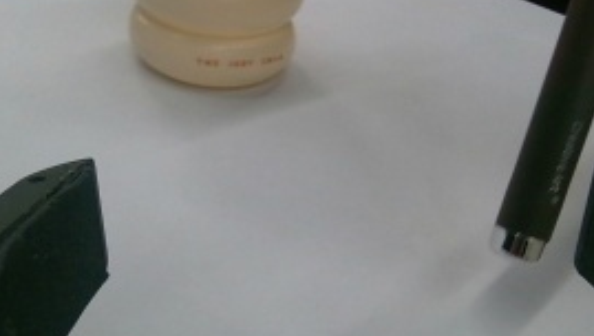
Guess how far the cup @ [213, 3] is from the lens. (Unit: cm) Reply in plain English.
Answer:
The z-distance from the camera to the cup @ [213, 3] is 24.6 centimeters.
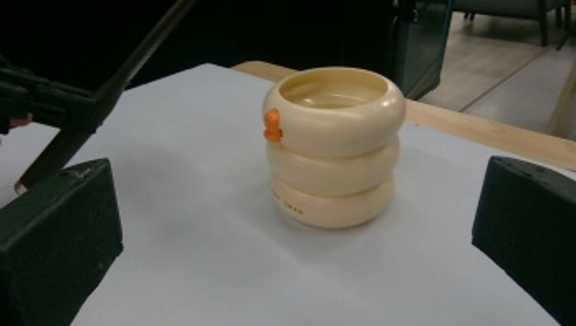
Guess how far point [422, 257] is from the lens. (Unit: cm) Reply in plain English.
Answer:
The z-distance from the camera to point [422, 257] is 25.4 centimeters.
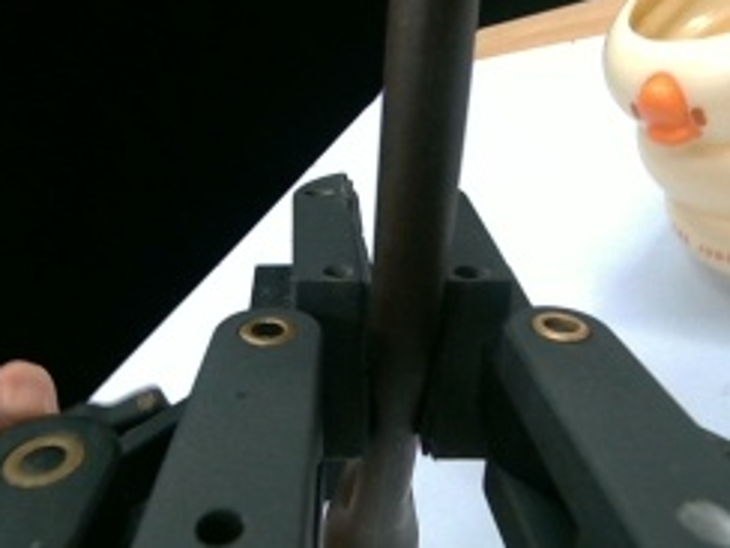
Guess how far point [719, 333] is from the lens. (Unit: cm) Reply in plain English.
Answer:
The z-distance from the camera to point [719, 333] is 23.3 centimeters.
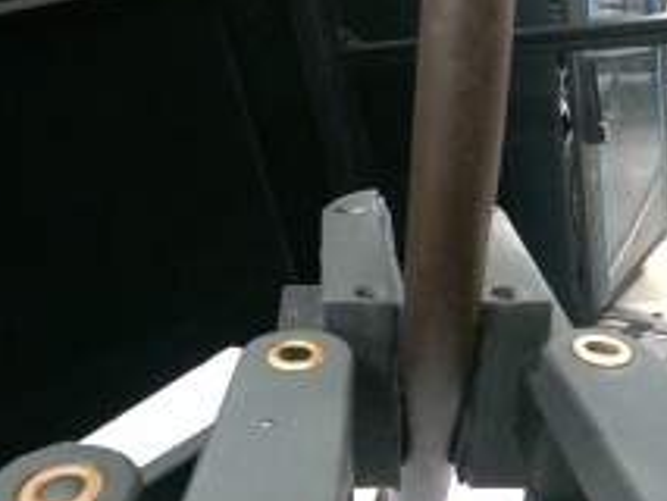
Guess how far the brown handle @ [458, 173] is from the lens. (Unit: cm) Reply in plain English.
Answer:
The z-distance from the camera to the brown handle @ [458, 173] is 7.3 centimeters.
